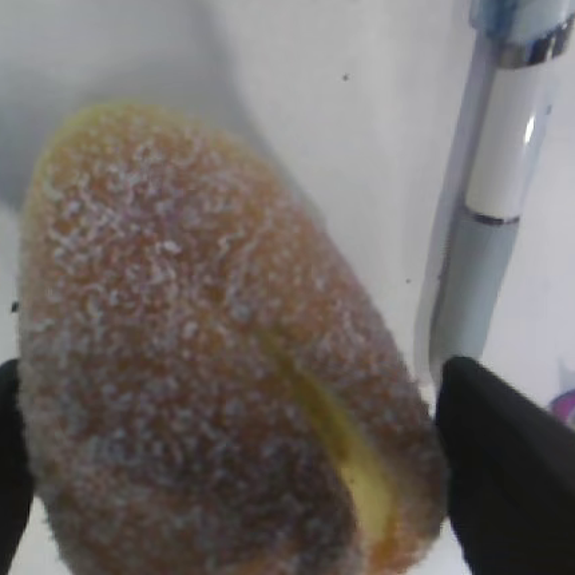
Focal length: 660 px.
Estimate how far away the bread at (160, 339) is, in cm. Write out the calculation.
True span ≈ 5.1 cm
Endpoints: (20, 339), (391, 339)
Span in pixels = 391 - 20 = 371 px
Distance from the camera = focal length × true span / span in pixels = 660 × 5.1 / 371 = 9.1 cm
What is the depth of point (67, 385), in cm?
8.5
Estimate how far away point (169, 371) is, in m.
0.084
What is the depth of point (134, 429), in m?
0.083
